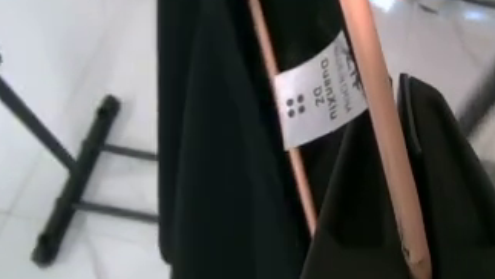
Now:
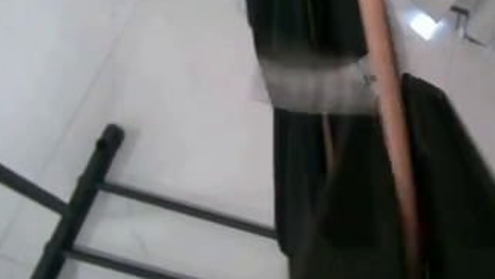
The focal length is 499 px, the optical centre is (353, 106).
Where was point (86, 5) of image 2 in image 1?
[79, 1]
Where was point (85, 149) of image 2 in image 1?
[85, 119]
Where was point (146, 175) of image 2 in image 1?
[143, 137]
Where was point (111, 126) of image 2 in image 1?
[108, 97]
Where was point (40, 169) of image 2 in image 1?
hidden
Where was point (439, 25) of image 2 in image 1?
out of view
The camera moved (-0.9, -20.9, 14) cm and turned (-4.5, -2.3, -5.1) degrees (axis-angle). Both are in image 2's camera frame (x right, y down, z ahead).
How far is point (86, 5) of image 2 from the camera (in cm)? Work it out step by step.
Match in image 1: (79, 1)
Lens distortion: small
With the camera's turn undone = (79, 1) rotated by (4.5, 2.3, 5.1) degrees = (111, -61)
Shift in y = -61 - 5 = -66 px
Pixels from centre = -61 - 106 = -167 px
Depth = (focal length * move down - pixels from centre * move ahead) / shift = (499 * (-20.9) - (-167) * 14) / (-66) = (-10429.1 - (-2338)) / (-66) = -8091.1 / (-66) = 122.6 cm
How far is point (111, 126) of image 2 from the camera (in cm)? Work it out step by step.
Match in image 1: (108, 97)
Lens distortion: small
With the camera's turn undone = (108, 97) rotated by (4.5, 2.3, 5.1) degrees = (134, 38)
Shift in y = 38 - 126 = -88 px
Pixels from centre = 38 - 106 = -68 px
Depth = (focal length * move down - pixels from centre * move ahead) / shift = (499 * (-20.9) - (-68) * 14) / (-88) = (-10429.1 - (-952)) / (-88) = -9477.1 / (-88) = 107.7 cm
